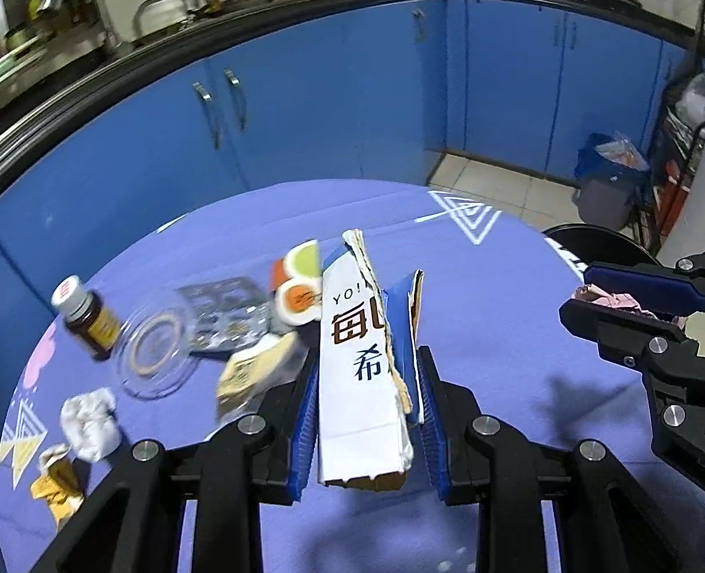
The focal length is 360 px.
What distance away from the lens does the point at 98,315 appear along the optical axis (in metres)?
0.24

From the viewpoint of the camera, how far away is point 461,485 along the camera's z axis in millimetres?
64

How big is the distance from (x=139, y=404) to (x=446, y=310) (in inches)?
9.47

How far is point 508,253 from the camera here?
0.905ft

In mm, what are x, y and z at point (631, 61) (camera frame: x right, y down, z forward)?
(960, -778, 751)

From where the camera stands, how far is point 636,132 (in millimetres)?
923

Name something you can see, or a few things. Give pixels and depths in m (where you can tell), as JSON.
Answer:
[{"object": "yellow wrapper", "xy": [56, 490]}, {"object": "blister tray", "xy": [223, 315], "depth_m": 0.244}, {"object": "blue cabinets", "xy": [497, 84], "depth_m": 1.141}, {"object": "white paper wad", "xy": [91, 415], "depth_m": 0.185}, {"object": "cream packet", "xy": [252, 369], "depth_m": 0.206}, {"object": "blue bag", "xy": [592, 161], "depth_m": 0.988}]

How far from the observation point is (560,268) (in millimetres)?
258

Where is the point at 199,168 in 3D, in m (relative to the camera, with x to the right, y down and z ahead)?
(-0.235, -0.178, 0.486)

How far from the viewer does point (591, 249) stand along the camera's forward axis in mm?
393

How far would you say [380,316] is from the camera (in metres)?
0.10

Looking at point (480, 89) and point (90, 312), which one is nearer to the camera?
point (90, 312)

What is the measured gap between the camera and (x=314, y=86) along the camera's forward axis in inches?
24.85

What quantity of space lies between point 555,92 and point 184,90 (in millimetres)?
1259

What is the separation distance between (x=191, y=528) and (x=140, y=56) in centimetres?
53.3

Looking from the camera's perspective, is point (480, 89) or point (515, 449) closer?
point (515, 449)

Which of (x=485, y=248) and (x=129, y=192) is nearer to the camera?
(x=485, y=248)

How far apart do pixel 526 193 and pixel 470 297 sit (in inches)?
49.56
